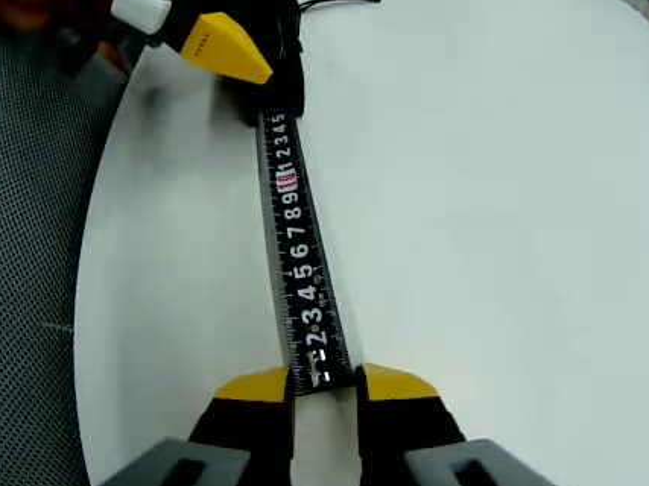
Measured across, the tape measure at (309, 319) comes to 0.024 m.
